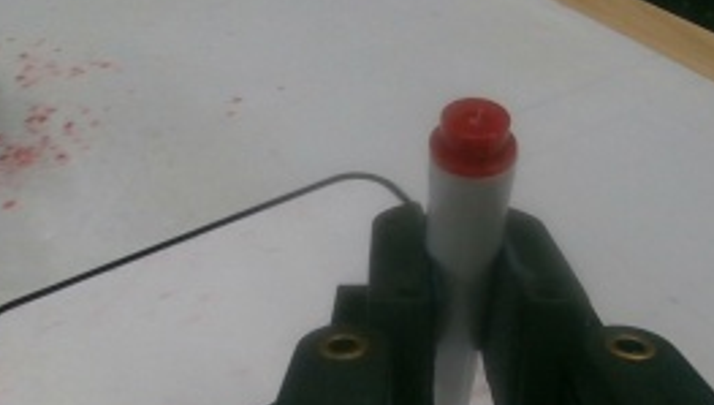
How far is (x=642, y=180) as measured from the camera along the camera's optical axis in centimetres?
25.3

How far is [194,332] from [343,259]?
5.7 centimetres

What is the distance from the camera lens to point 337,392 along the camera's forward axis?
63 millimetres

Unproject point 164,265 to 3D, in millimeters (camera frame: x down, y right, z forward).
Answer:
(23, -68, 215)

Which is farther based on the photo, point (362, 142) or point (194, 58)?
point (194, 58)

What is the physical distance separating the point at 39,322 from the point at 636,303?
0.664 feet

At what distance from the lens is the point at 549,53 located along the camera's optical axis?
0.34 m

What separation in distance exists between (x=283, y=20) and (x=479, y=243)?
0.31m

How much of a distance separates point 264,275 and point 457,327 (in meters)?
0.13

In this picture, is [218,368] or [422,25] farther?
[422,25]

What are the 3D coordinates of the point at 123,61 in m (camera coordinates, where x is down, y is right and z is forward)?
(-0.075, -0.124, 0.331)

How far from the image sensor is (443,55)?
337mm

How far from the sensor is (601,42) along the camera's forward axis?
351mm

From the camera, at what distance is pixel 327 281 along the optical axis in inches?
8.19

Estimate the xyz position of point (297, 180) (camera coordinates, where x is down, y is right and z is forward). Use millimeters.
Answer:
(-9, -25, 254)

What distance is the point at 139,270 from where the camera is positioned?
0.699ft

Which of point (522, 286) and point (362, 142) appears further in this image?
point (362, 142)

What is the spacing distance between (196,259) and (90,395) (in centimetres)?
5.8

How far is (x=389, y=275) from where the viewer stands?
3.23 inches

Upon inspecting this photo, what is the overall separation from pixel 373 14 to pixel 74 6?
18.2 cm

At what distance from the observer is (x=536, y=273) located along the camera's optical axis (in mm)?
79

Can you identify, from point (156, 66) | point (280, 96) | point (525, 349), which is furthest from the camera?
point (156, 66)

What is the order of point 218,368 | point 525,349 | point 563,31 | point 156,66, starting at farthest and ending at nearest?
point 563,31, point 156,66, point 218,368, point 525,349
